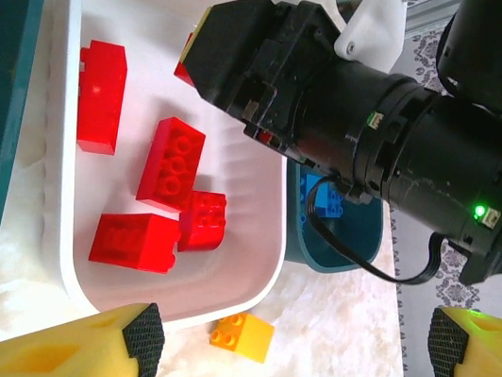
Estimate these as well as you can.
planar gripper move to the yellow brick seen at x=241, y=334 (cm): left: 4, down: 16
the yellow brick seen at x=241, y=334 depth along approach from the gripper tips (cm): 15
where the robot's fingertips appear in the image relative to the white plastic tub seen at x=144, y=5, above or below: below
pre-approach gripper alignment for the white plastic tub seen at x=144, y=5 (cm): left: 11, up: 7
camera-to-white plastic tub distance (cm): 28
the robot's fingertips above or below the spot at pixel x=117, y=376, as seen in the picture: above
